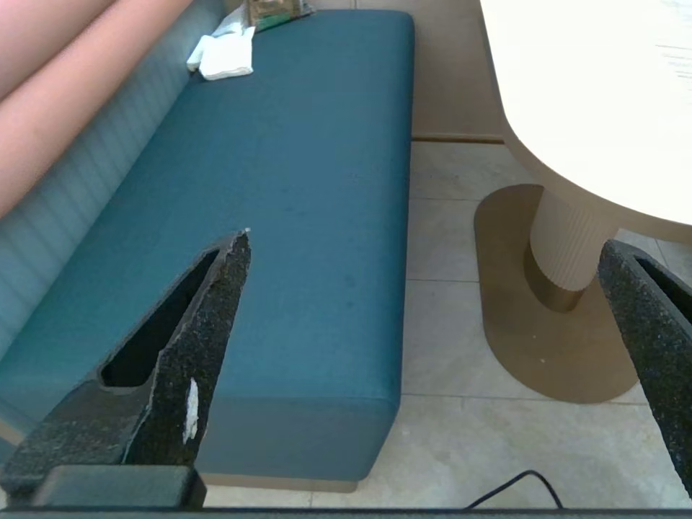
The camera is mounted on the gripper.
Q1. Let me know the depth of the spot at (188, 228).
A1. About 77.2 cm

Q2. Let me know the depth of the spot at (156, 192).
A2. About 84.7 cm

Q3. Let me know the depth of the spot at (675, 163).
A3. About 36.3 cm

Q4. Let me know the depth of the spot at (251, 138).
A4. About 92.6 cm

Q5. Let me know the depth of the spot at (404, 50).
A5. About 113.5 cm

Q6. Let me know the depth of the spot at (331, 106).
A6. About 97.9 cm

